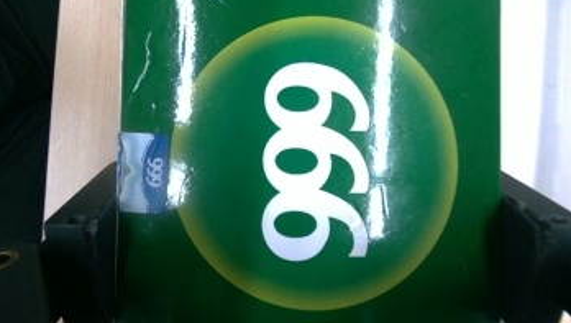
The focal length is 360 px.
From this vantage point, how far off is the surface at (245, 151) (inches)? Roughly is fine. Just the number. 3
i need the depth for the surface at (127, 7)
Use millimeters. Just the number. 72
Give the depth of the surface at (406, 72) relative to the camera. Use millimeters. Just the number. 75
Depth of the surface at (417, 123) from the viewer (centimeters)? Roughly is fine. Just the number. 8
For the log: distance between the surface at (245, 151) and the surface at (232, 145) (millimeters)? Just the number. 3
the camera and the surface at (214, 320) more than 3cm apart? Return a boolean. true
